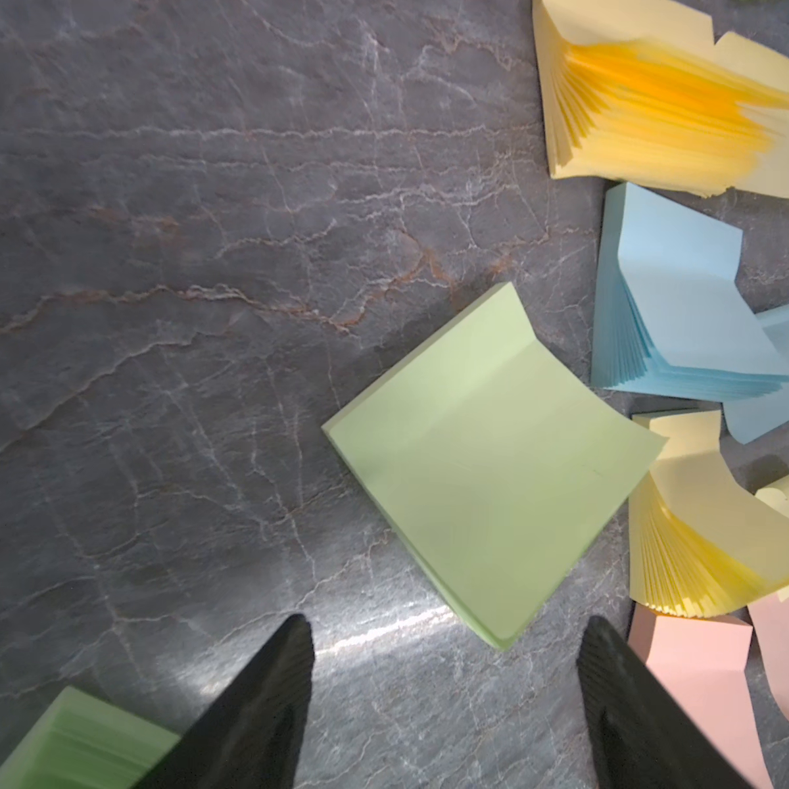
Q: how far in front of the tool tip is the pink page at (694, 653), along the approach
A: 2.5 in.
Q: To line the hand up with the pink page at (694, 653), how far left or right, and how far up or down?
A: 4.5 in to the right, then 3.8 in down.
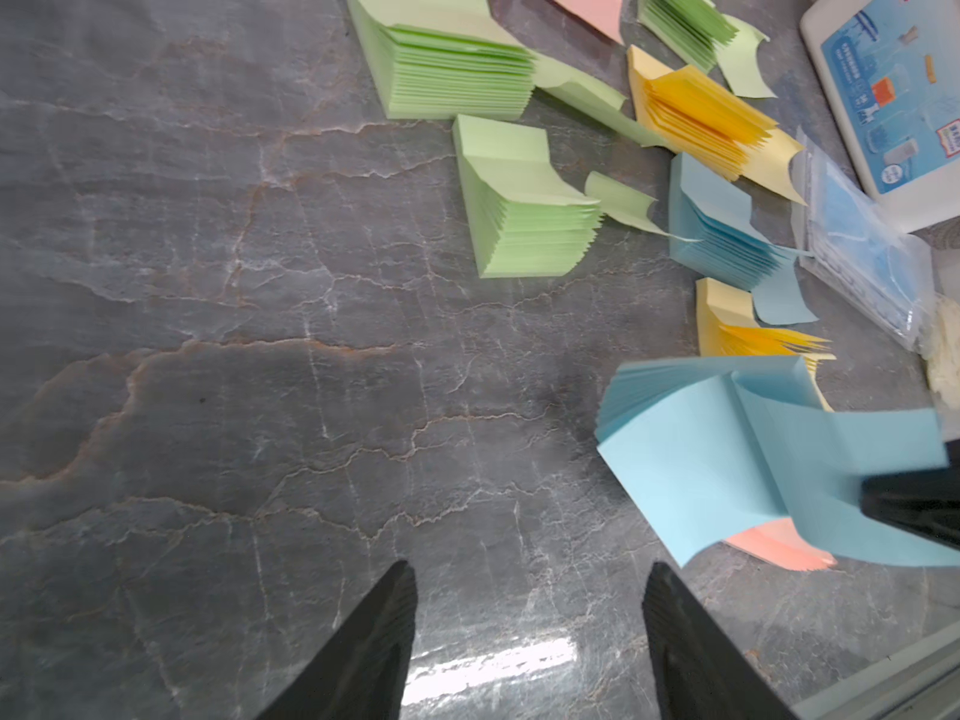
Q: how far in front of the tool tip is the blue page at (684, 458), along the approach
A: 2.3 in.
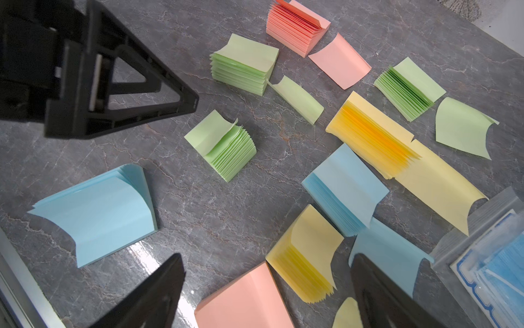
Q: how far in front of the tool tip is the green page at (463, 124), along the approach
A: 8.4 in.
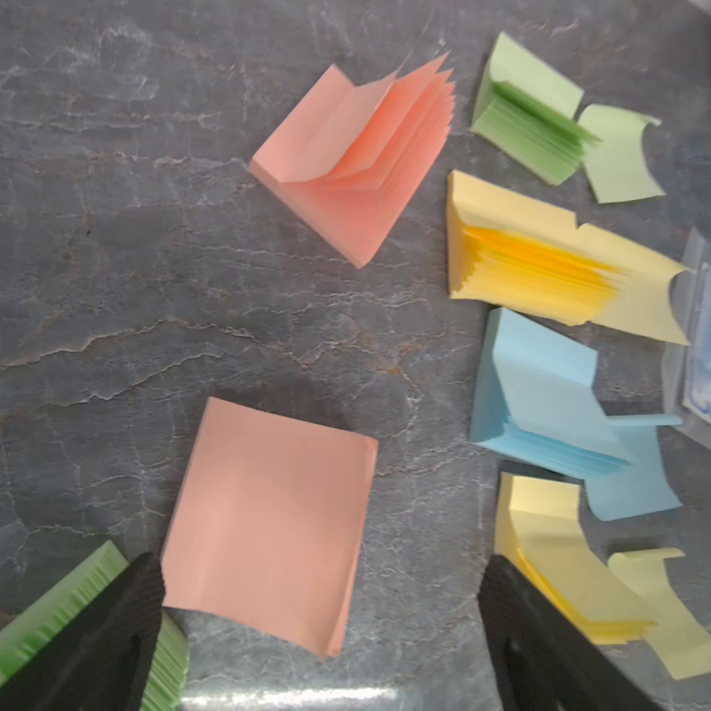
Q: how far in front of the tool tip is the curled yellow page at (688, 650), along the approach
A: 2.8 in.
